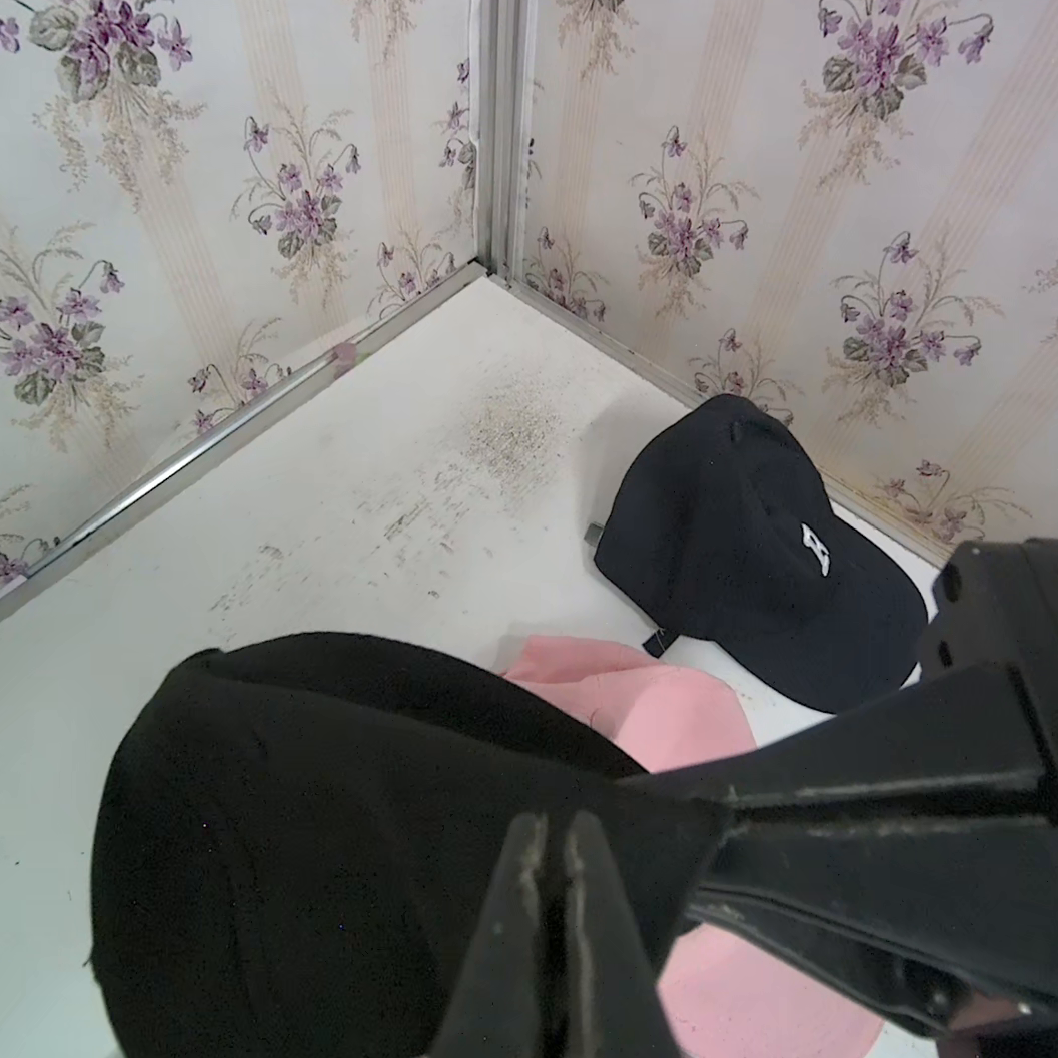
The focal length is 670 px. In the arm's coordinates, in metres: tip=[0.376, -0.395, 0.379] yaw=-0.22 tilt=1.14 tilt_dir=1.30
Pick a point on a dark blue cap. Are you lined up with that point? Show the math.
Dark blue cap: at (754, 552)
Going straight down, the gripper lands at: (496, 990)
Error right in the picture ≈ 0.166 m
Error up in the picture ≈ 0.229 m
Picture right, in the arm's axes = (cos(yaw), sin(yaw)) = (cos(-0.22), sin(-0.22)) = (0.976, -0.218)
Picture up, in the arm's axes = (-sin(yaw), cos(yaw)) = (0.218, 0.976)
Move = error right * picture right + error up * picture up = 0.166 * (0.976, -0.218) + 0.229 * (0.218, 0.976) = (0.212, 0.187) m
Target = tip + move = (0.376, -0.395) + (0.212, 0.187) = (0.588, -0.208) m
Length of the move = sqrt(0.212^2 + 0.187^2) = 0.283 m
Lined up (within 0.02 m)? 0.283 >= 0.02, so no
